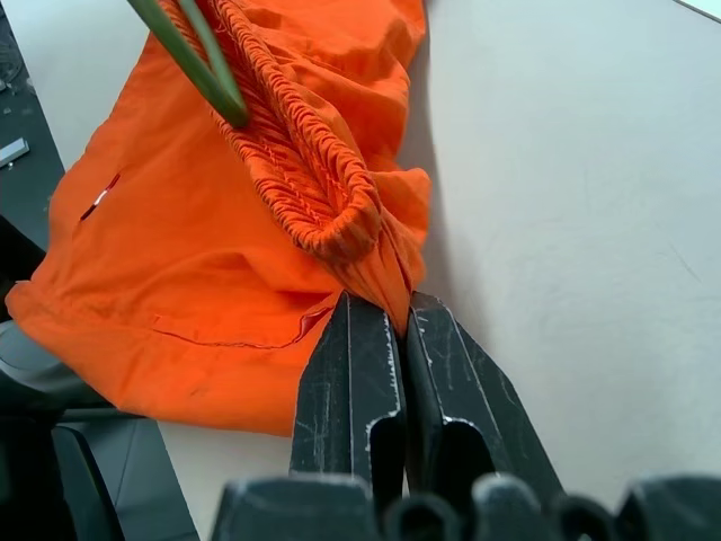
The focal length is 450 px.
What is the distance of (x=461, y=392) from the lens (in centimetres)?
6.1

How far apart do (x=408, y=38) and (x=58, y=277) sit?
0.690 ft

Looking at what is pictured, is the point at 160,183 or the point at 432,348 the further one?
the point at 160,183

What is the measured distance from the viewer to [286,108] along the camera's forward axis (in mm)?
91

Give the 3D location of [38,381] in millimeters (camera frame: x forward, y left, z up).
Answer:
(388, 279, -99)

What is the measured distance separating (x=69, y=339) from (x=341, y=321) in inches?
7.02

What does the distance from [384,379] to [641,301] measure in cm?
15.7

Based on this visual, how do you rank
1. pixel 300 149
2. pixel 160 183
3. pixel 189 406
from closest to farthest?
1. pixel 300 149
2. pixel 189 406
3. pixel 160 183

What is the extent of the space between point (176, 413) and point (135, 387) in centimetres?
2.6

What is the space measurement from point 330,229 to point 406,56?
172 millimetres

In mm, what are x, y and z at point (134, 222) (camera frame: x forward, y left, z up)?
(220, 109, 23)

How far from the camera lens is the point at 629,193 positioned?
20.3 cm

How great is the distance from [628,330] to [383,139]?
12.2 cm

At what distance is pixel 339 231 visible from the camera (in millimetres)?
73

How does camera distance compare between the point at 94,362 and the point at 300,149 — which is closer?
the point at 300,149

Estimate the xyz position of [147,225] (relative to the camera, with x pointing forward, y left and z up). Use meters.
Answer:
(0.217, 0.102, 0.021)

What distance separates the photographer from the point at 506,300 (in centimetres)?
18.9

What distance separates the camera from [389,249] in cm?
7.7

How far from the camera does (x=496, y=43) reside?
0.26 meters

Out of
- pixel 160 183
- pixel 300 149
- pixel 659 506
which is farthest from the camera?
pixel 160 183

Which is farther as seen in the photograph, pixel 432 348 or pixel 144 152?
pixel 144 152

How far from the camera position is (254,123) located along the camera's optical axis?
9.6 centimetres

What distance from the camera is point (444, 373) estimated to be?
2.51 inches
